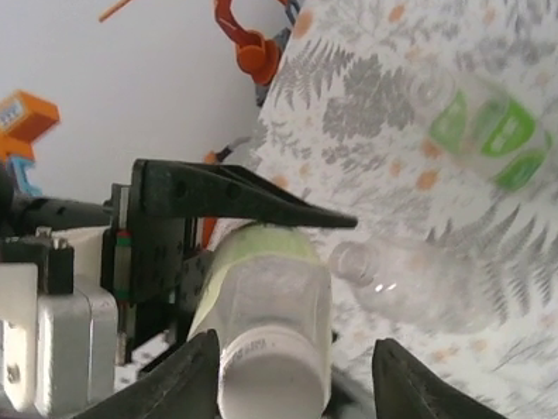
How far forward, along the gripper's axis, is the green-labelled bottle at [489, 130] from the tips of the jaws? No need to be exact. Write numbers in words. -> two hundred forty-nine millimetres
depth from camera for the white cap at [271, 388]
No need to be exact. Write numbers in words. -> one hundred fifty-one millimetres
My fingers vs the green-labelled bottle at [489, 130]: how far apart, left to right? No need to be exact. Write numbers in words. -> right by one hundred thirty-three millimetres
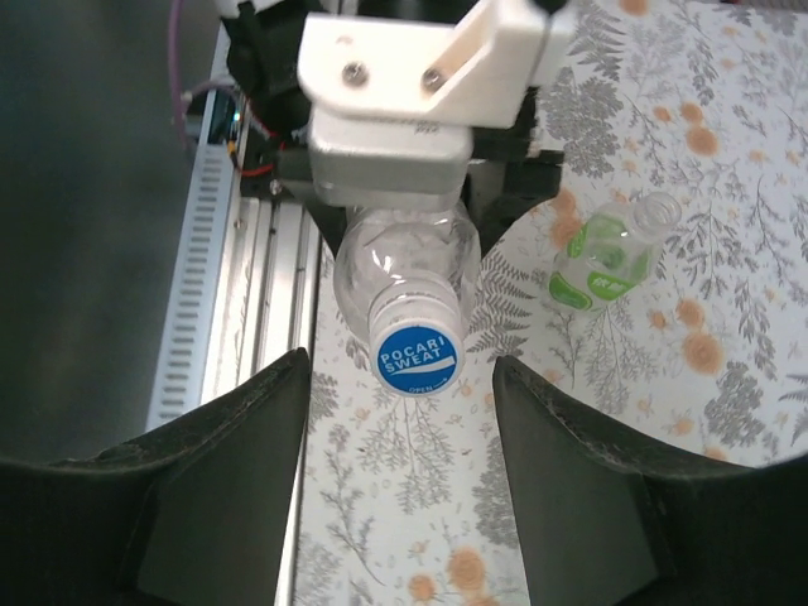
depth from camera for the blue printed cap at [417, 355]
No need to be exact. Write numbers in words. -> one hundred fifty-one millimetres
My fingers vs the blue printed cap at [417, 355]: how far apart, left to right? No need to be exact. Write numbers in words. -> right by five millimetres
